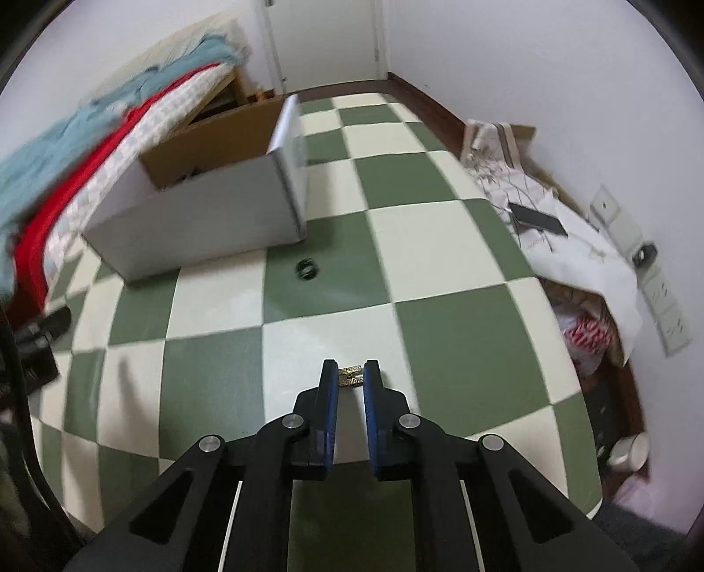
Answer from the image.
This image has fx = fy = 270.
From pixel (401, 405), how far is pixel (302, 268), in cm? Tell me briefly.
Straight-line distance, pixel (401, 405) to pixel (302, 268): 11.0 cm.
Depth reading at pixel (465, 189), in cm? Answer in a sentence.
The picture puts pixel (465, 189) at a depth of 19.8 cm.
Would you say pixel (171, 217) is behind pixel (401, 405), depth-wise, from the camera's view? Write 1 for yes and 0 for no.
1
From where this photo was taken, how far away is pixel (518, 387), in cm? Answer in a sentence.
Pixel (518, 387) is at a depth of 11.8 cm.
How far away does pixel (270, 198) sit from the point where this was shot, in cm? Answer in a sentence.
From the viewpoint of this photo, pixel (270, 198) is 14.6 cm away.
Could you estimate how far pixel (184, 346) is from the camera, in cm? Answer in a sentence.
Judging by eye, pixel (184, 346) is 14.8 cm from the camera.
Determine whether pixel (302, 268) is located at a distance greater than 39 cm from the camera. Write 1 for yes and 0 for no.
0
